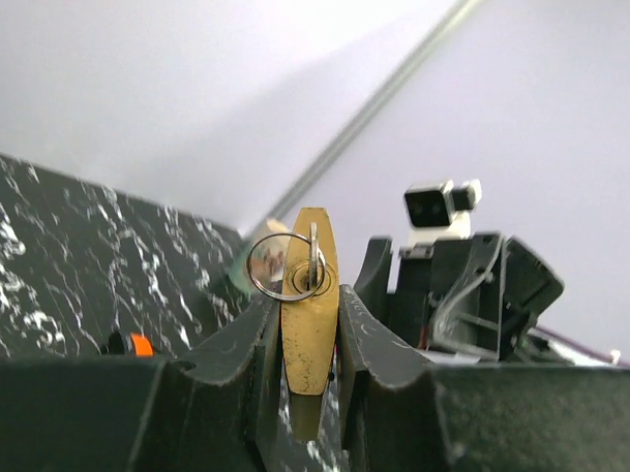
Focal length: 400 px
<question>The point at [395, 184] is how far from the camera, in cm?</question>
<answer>95.6 centimetres</answer>
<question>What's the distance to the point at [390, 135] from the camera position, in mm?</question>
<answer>990 millimetres</answer>
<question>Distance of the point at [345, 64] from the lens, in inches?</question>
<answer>34.8 inches</answer>
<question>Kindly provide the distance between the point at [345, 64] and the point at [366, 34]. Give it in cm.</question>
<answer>7.4 centimetres</answer>
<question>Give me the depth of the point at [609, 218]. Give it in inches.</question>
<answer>29.3 inches</answer>
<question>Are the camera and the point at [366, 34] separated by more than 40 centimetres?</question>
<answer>Yes</answer>
